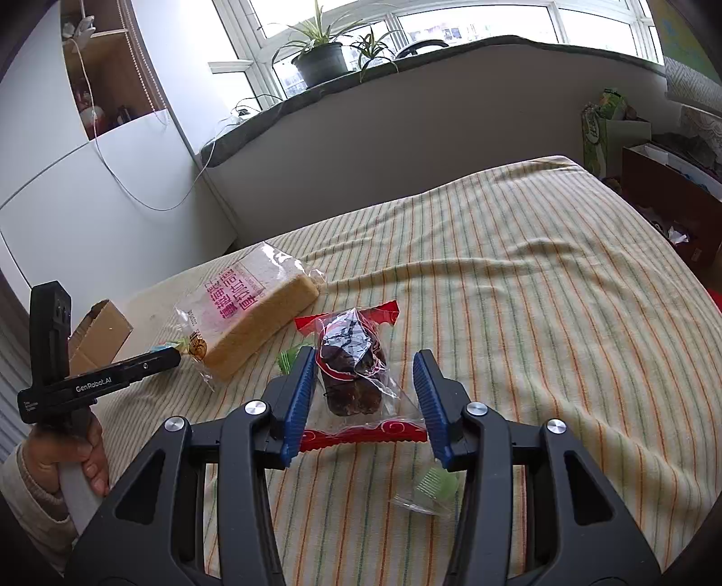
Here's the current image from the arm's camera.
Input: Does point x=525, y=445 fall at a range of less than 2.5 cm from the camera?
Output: no
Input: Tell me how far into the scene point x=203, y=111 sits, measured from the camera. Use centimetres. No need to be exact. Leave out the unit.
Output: 71
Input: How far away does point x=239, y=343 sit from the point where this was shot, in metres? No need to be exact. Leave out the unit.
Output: 0.18
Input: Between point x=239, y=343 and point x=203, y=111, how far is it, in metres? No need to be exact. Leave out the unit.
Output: 0.96
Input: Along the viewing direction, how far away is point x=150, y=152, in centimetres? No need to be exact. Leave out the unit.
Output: 53
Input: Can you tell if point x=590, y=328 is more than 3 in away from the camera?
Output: yes
